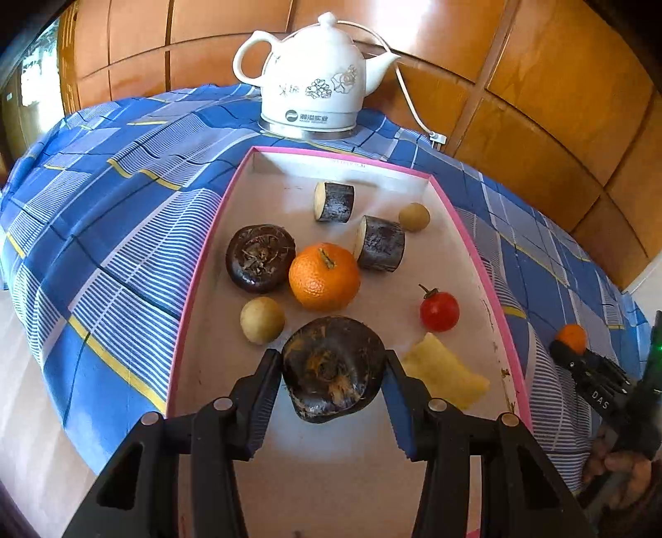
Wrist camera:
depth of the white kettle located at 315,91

I'd estimate 24.8 centimeters.

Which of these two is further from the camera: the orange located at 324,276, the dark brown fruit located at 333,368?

The farther one is the orange.

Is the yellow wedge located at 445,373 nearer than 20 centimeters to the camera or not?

yes

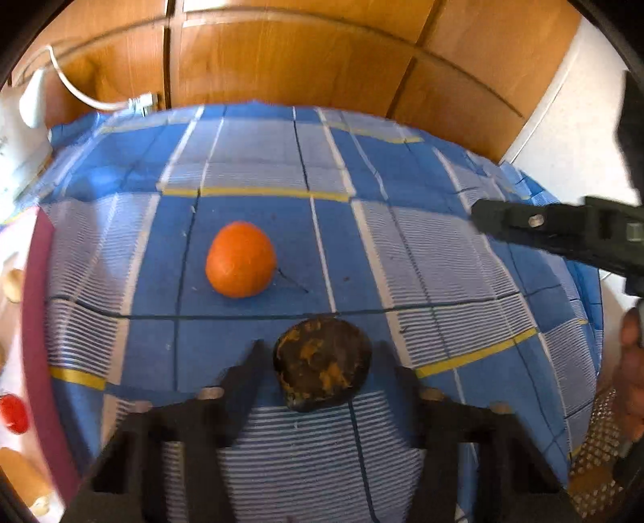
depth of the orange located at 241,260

I'd estimate 12.1 centimeters.

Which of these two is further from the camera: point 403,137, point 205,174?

The farther one is point 403,137.

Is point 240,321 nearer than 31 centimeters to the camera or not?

yes

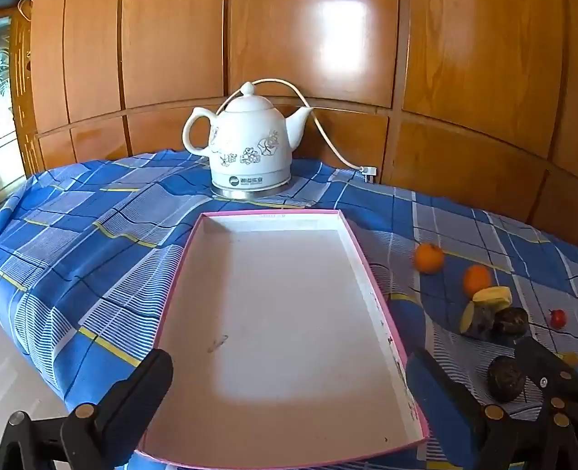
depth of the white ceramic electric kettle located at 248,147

I'd estimate 43.5 centimeters.

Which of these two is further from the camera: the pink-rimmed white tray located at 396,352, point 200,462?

The farther one is the pink-rimmed white tray located at 396,352.

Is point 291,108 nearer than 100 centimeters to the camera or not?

yes

